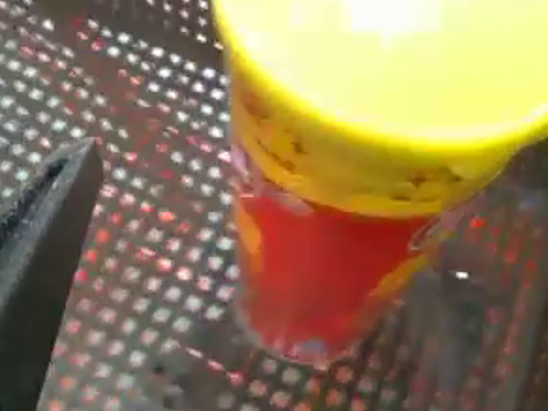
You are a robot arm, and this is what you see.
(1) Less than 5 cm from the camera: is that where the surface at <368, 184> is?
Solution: No.
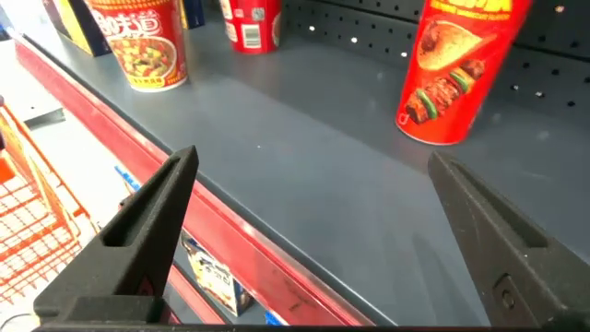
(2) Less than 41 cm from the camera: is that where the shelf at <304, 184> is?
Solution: Yes.
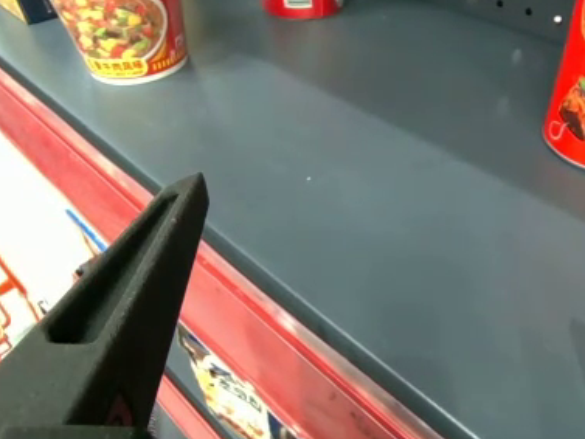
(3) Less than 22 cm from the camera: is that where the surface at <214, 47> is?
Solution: No.
